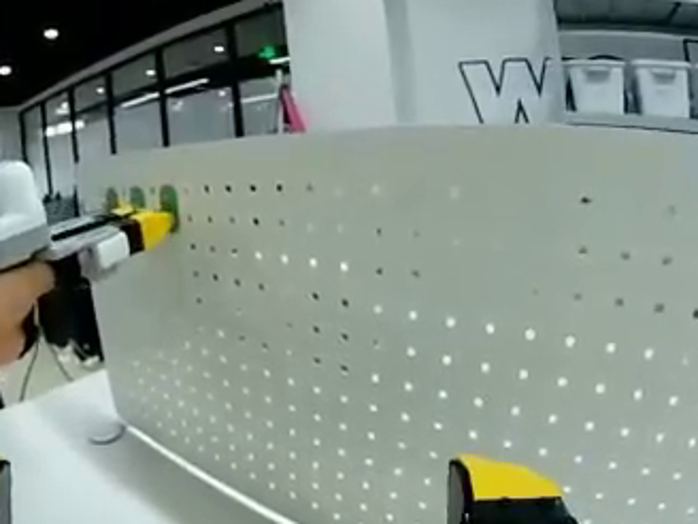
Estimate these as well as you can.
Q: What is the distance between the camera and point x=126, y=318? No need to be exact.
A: 47 cm
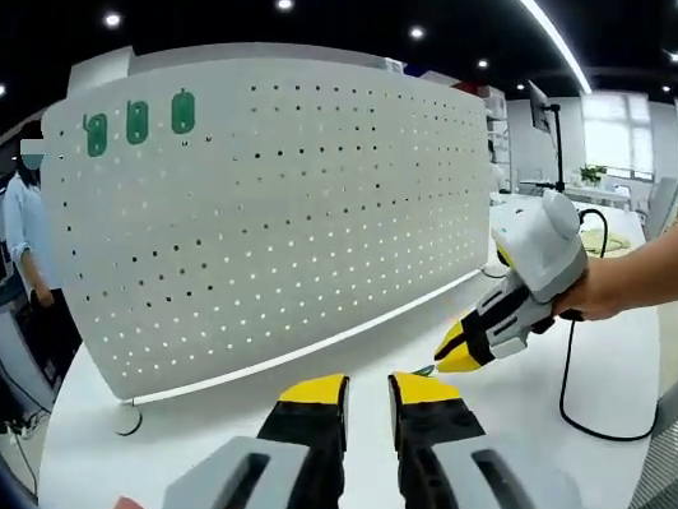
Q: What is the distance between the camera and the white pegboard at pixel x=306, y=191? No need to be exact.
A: 30 cm
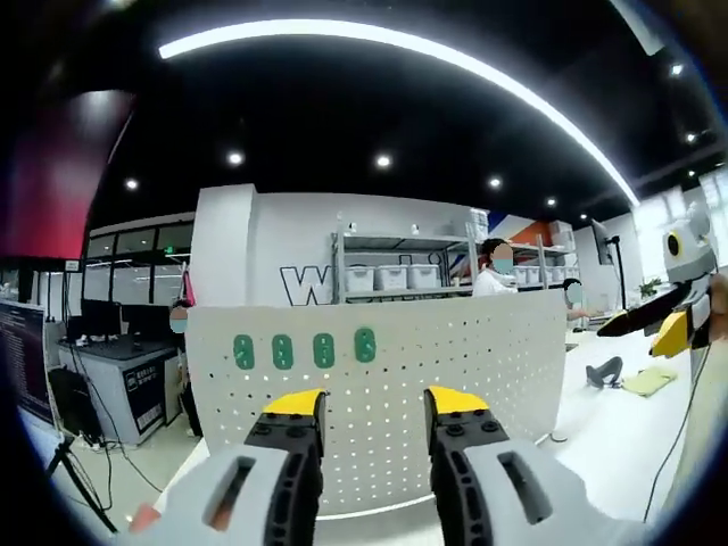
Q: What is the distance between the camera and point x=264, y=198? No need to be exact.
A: 269 cm
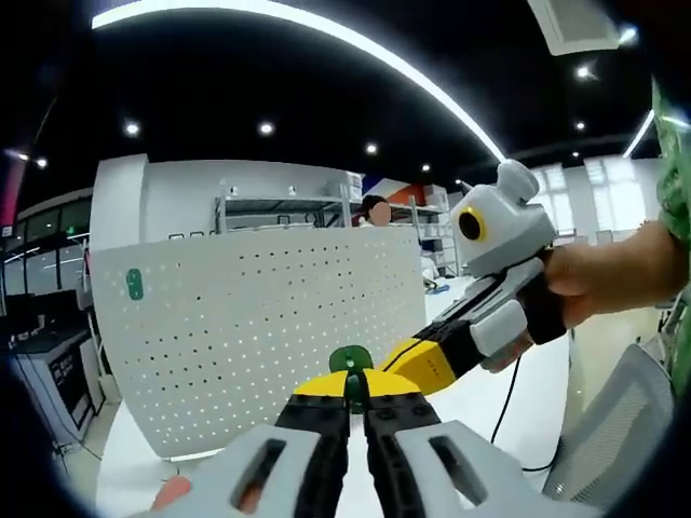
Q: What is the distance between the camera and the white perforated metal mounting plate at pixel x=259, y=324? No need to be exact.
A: 33 cm
